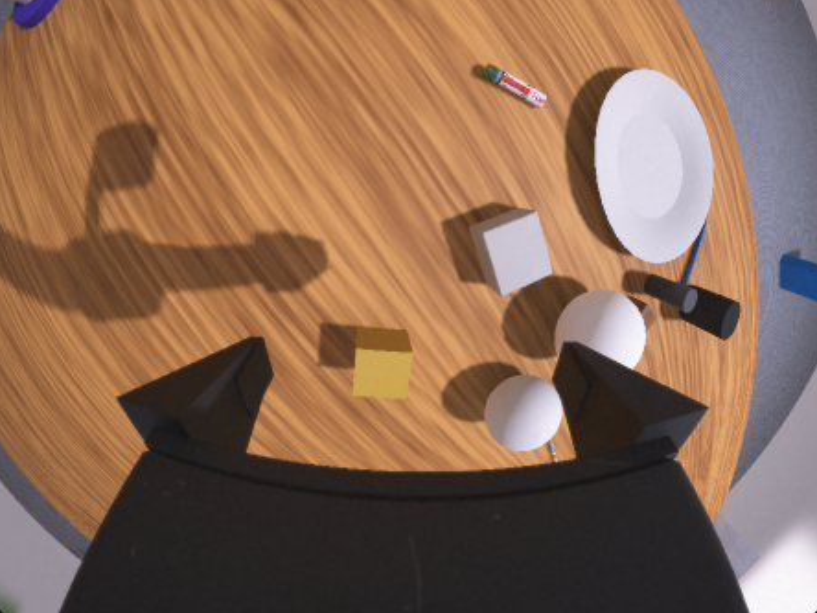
How far the fingers are from the pencil at (694, 254)? Measure in mm. A rough figure will do. Format: JSON

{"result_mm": 303}

What's the left-right separation from the fingertips to the cylinder at (670, 293)? Measure in mm. A rough figure will do. Format: JSON Use signs: + is right.

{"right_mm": 204}

How far should you strafe to line up with the block at (512, 251)? Measure in mm. A rough figure will do. Format: JSON Positive means right.

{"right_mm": 57}

In the eye-in-hand camera, how far vertically is the ball at (523, 413) from the gripper's approach line? Measure in mm. A rough figure will do. Format: JSON Positive means down.

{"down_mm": 95}

to point at the plate at (654, 166) how must the gripper move in left right and up down
Measure in mm. A rough figure will do. Format: JSON Use signs: + is right and down.

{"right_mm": 194, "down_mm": -55}

